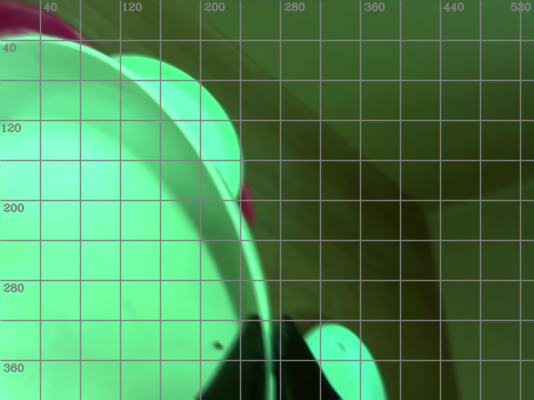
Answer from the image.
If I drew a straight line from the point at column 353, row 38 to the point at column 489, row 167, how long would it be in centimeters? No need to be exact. ~41 cm
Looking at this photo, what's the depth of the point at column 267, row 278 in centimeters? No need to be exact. ~43 cm
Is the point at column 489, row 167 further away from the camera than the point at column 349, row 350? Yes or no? Yes
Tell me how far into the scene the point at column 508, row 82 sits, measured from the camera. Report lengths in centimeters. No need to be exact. ~57 cm
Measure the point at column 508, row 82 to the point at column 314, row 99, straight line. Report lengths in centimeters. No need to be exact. ~31 cm
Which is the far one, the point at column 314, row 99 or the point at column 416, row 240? The point at column 416, row 240
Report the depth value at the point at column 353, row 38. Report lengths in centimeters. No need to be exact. ~54 cm
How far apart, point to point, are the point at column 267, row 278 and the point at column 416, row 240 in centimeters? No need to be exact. ~48 cm
